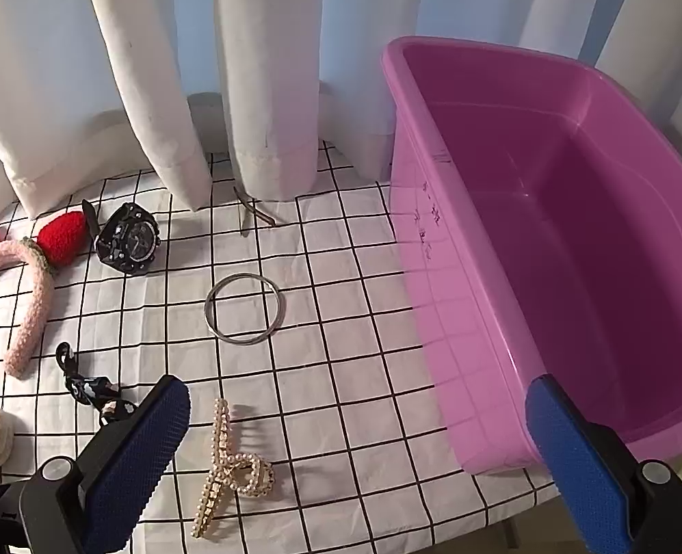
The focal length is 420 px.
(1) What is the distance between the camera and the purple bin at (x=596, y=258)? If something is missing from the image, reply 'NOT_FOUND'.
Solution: 35.1 cm
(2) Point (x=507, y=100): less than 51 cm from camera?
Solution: yes
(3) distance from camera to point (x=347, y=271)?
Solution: 36.8 cm
